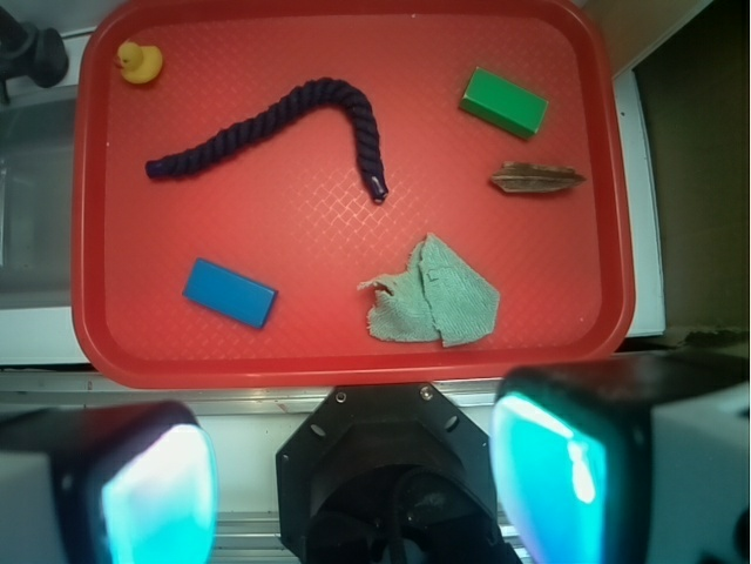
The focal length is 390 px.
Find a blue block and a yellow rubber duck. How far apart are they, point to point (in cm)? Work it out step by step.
Blue block: pixel (231, 290), depth ≈ 27.1 cm
Yellow rubber duck: pixel (141, 62), depth ≈ 27.5 cm
Offset across the image ≈ 18.6 cm
Depth offset = 27.5 − 27.1 = 0.4 cm
Distance = √(offset across the image² + depth offset²) = √(18.6² + 0.4²) = 18.6 cm
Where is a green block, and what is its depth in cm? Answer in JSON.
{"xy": [505, 100], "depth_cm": 28.4}
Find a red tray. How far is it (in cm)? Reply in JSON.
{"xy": [94, 176], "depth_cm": 27.7}
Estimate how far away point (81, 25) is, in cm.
29.0
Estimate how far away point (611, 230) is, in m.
0.284
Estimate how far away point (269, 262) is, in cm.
28.4
